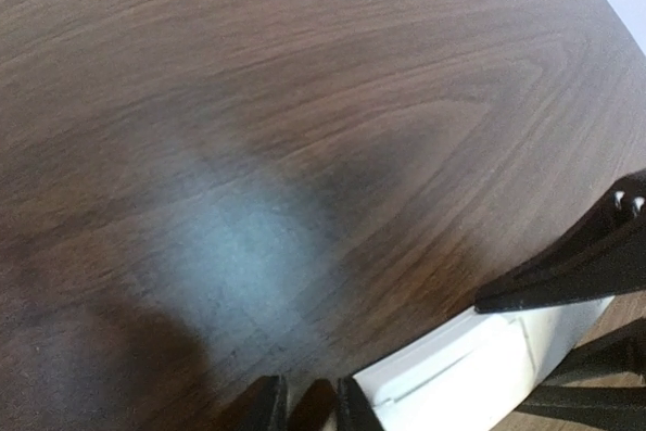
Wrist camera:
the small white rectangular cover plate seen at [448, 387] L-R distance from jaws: 4 cm right.
